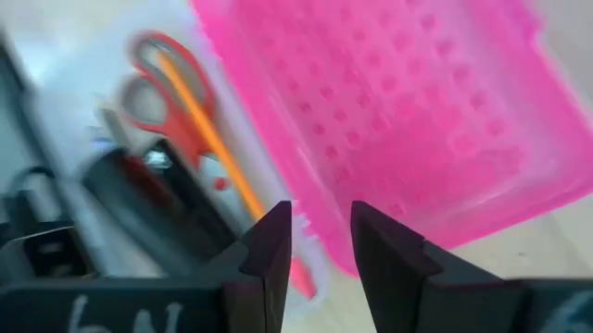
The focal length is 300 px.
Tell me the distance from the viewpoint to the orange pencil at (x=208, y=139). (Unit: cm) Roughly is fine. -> Around 20 centimeters.
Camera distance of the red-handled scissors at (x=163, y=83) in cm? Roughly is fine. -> Around 21 centimeters.
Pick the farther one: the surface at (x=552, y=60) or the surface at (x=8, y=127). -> The surface at (x=8, y=127).
